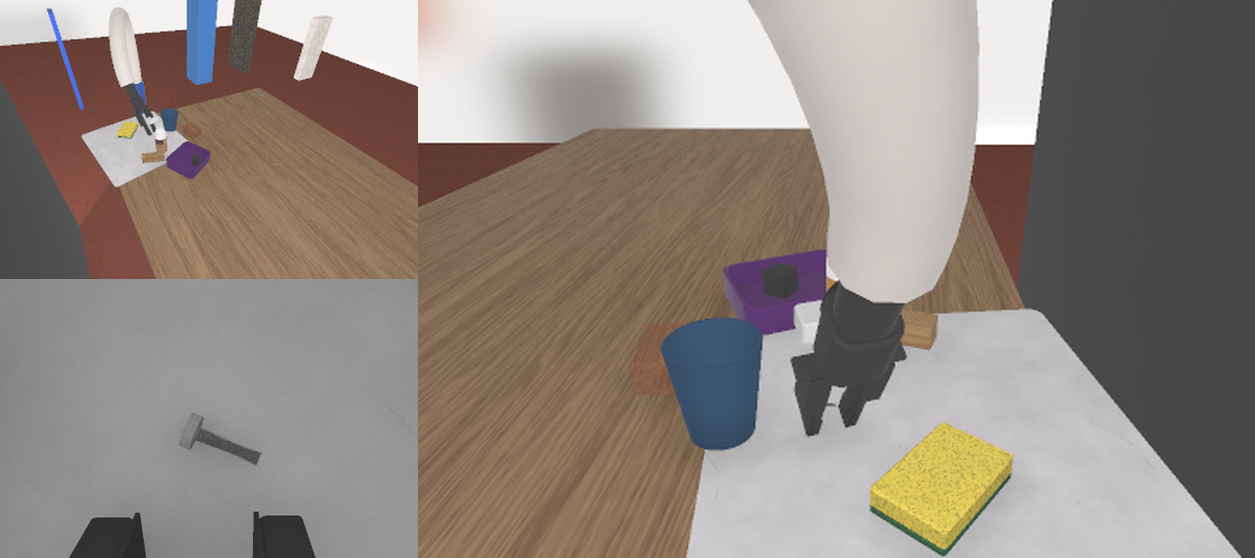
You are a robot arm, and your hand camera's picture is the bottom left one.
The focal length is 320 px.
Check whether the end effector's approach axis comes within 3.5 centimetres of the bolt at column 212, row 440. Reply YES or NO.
YES
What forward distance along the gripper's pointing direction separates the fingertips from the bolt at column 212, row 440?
0.014 metres
